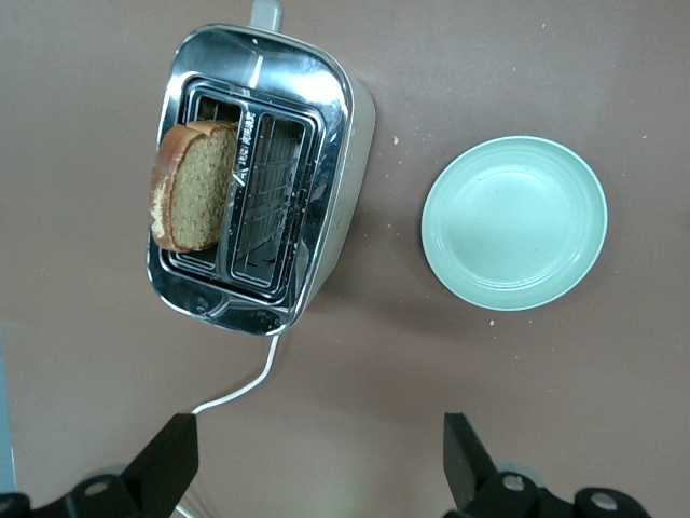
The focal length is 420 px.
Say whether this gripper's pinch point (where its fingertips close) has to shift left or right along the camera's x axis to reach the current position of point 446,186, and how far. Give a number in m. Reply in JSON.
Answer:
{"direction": "right", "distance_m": 0.122}

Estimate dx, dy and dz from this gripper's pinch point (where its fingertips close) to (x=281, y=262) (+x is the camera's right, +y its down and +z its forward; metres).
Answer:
(-0.046, -0.063, 0.190)

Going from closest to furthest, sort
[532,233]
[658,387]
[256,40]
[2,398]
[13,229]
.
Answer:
[256,40], [532,233], [658,387], [13,229], [2,398]

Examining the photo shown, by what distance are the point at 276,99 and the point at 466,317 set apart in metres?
0.353

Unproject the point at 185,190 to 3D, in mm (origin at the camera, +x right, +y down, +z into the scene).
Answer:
(-122, -55, 314)

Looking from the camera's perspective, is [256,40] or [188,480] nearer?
[188,480]

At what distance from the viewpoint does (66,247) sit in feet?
1.960

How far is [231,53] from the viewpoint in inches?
12.19

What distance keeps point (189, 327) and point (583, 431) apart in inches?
21.98

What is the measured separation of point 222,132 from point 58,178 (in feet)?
1.242

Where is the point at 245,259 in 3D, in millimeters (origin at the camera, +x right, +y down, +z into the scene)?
(-92, -4, 371)

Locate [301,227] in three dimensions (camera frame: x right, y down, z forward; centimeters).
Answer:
(-3.9, -3.0, 34.2)

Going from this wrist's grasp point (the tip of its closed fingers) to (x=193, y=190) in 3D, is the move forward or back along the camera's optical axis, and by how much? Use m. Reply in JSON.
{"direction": "forward", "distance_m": 0.159}

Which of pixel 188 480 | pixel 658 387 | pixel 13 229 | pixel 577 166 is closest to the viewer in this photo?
pixel 188 480

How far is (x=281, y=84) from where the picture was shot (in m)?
0.310

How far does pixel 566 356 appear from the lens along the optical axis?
1.713ft

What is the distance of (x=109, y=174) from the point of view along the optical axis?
55.4cm

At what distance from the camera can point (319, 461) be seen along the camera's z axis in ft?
2.068

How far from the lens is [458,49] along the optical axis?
0.446m

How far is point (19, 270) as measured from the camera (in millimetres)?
622

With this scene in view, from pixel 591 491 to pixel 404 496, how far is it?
0.601 m

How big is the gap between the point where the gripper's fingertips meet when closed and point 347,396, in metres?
0.444

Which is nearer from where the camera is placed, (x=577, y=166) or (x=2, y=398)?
(x=577, y=166)

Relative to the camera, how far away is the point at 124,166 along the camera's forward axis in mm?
548

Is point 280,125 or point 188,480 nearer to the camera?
point 188,480

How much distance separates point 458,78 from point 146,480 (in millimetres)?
465

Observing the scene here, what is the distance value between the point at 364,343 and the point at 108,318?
1.267 feet
